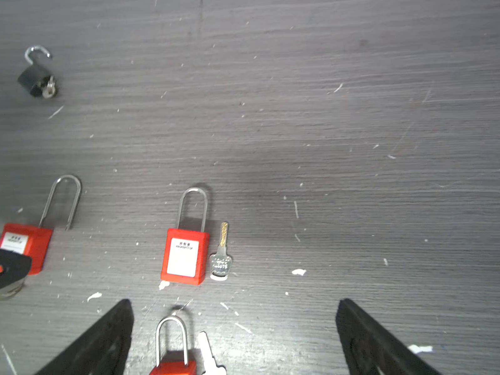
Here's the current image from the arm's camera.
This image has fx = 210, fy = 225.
Prompt: Suppose the arm on whichever side of the frame is closer handles the red padlock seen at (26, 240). Is that the left-side arm?
Response: yes

Prompt: Which vertical edge of the frame is not the closest one to the red padlock, right or left?
Response: right

